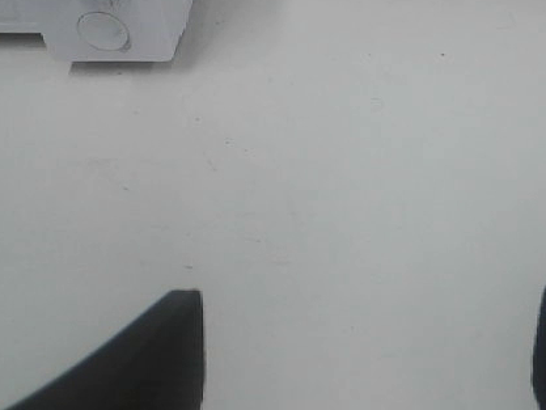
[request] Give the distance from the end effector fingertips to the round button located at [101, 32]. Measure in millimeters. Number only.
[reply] 439
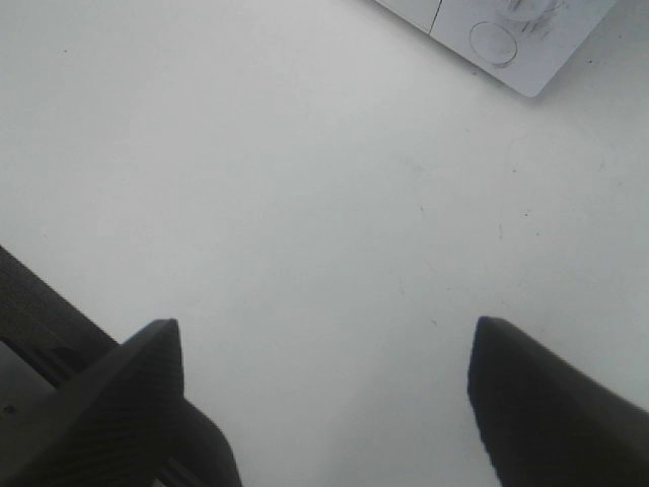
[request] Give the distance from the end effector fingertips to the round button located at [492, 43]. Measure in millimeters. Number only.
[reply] 309
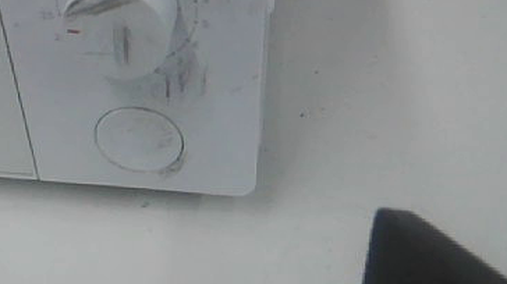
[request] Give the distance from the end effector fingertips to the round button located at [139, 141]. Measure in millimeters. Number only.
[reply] 157
